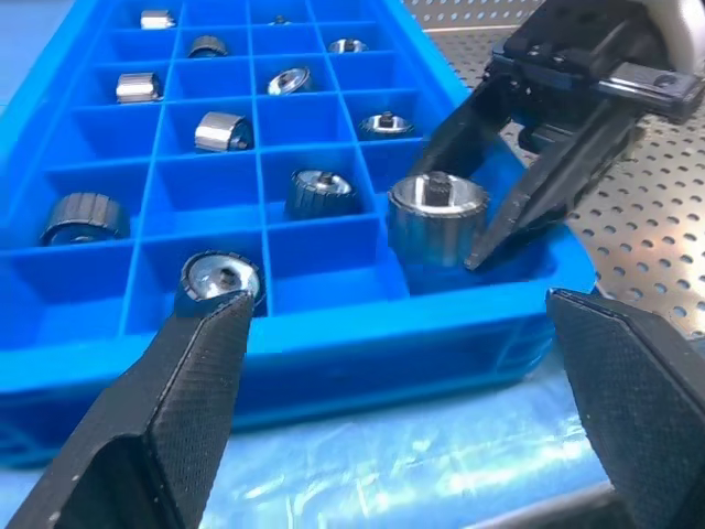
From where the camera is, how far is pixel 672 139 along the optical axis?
0.352 metres

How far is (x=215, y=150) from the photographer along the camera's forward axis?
0.239 m

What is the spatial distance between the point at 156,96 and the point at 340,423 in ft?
0.745

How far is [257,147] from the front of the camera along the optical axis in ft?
0.771

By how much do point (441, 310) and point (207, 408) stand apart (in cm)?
9.1

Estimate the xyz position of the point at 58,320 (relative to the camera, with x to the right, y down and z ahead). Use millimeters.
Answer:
(-128, 23, 188)

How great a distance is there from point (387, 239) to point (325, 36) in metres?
0.210

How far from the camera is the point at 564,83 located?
16.2cm

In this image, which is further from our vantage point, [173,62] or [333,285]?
[173,62]

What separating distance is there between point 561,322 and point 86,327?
185mm

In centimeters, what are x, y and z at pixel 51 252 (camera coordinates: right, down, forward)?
(-12.1, -0.6, 17.2)

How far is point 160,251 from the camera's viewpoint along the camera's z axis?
0.604ft

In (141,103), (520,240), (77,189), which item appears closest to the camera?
(520,240)

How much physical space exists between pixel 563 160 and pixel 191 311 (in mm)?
137

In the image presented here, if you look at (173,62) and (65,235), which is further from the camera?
(173,62)

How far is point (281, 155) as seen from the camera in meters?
0.224

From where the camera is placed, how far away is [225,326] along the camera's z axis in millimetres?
86

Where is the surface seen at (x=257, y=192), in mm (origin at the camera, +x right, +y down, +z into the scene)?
(-52, -40, 235)

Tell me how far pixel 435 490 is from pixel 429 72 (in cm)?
22.7

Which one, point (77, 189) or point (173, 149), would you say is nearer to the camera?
point (77, 189)

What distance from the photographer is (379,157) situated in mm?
238

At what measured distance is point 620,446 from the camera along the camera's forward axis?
7.5 centimetres

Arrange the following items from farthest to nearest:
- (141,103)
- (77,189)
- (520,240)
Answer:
(141,103)
(77,189)
(520,240)
